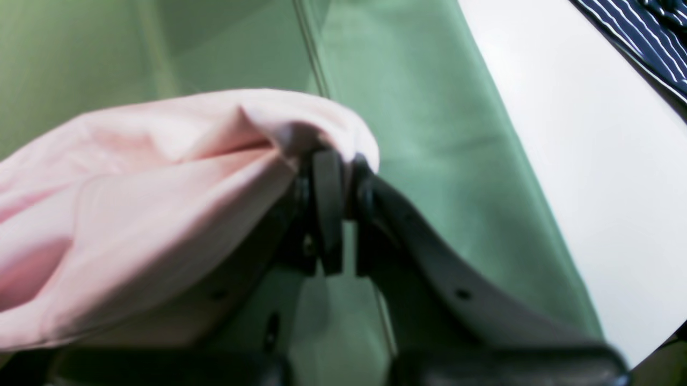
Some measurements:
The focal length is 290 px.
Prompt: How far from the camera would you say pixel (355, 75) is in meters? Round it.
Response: roughly 0.28 meters

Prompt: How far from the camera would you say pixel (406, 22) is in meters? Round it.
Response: roughly 0.30 meters

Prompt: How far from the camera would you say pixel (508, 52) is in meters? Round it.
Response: roughly 0.31 meters

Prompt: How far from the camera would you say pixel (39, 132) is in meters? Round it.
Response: roughly 0.23 meters

